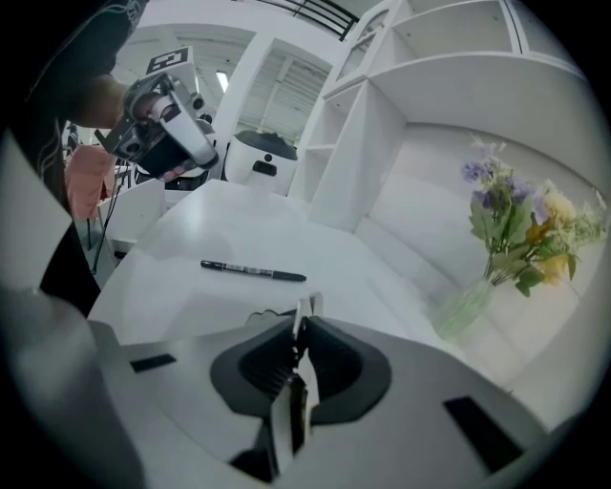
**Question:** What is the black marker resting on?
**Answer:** The white desk.

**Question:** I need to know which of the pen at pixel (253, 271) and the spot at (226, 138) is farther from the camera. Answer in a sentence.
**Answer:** The spot at (226, 138) is deeper.

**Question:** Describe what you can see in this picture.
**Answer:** A gripper points over a white desk with a dark marker lying on it and a bunch of purple and yellow flowers in a vase to the right. White shelves rise above the desk. On the left, a person is holding a grey and black device, with more of a bright room behind.

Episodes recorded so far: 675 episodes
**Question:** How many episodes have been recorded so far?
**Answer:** So far, 675 episodes have been recorded.

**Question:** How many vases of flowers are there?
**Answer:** There is one vase of flowers.

